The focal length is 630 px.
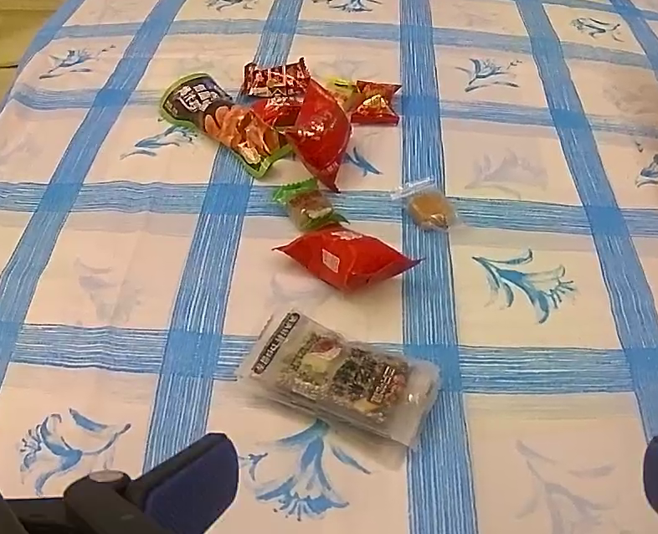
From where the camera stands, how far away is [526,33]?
53.5cm

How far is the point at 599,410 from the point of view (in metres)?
0.283

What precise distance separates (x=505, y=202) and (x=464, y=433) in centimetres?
16.6

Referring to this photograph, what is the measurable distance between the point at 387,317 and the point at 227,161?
0.162m

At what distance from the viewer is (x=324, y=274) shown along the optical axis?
32.5cm

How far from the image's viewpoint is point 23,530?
0.076 metres

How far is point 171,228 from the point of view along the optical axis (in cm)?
37.0

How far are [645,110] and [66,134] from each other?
461 millimetres

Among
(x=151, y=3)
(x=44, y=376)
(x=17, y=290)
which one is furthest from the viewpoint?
(x=151, y=3)

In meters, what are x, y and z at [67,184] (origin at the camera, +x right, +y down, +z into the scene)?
(-0.180, -0.056, 0.399)

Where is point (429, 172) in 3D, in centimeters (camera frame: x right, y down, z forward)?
(6.4, -6.2, 40.2)

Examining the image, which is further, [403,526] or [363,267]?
[363,267]

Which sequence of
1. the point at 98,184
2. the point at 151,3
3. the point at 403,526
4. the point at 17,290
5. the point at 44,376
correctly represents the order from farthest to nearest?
the point at 151,3
the point at 98,184
the point at 17,290
the point at 44,376
the point at 403,526

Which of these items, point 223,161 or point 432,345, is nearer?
point 432,345

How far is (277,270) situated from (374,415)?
4.47 inches

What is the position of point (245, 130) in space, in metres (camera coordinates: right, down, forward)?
(-0.056, -0.089, 0.402)

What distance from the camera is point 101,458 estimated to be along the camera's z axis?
27.2cm

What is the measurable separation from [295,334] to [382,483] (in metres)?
0.080

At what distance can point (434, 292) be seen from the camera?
13.20 inches

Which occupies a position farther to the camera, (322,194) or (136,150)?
(136,150)

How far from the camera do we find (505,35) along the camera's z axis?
0.529 m

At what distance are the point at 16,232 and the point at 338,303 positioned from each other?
217 millimetres

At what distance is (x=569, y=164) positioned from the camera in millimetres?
411
